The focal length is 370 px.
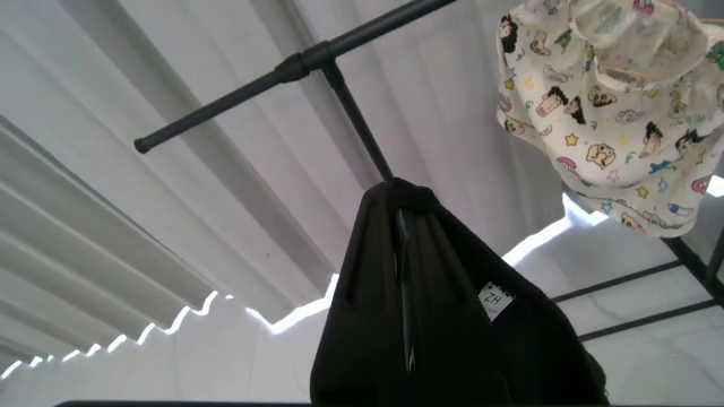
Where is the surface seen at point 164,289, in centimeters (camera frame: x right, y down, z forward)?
(-86.0, 36.1, 159.9)

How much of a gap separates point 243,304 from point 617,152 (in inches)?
52.49

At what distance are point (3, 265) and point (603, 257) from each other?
85.09 inches

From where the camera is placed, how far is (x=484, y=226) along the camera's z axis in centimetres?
131.0

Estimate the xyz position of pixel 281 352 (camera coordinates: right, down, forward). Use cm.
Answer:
(-31.0, 57.0, 143.9)

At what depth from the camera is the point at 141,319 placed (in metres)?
1.730

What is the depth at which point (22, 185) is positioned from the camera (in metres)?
1.111

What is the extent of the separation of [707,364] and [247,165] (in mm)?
1383

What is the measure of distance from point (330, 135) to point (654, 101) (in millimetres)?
715

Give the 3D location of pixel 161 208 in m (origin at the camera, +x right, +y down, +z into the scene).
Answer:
(-0.621, 0.002, 1.135)

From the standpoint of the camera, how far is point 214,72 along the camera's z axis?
86.3 cm

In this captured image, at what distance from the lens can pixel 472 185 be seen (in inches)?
46.80

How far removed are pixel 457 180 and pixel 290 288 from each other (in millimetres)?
785

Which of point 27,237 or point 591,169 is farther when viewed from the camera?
point 27,237

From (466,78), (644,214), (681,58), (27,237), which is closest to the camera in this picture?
(681,58)

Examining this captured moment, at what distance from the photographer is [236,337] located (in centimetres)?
154.9

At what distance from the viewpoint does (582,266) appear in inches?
48.21

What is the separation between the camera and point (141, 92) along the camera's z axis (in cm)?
87.4

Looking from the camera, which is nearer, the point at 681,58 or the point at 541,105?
the point at 681,58

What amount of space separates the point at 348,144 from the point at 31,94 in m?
0.782

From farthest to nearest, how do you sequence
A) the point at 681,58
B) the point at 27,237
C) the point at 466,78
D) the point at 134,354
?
the point at 134,354, the point at 27,237, the point at 466,78, the point at 681,58

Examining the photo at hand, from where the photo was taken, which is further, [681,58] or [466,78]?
[466,78]

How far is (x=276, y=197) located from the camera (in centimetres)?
115.9
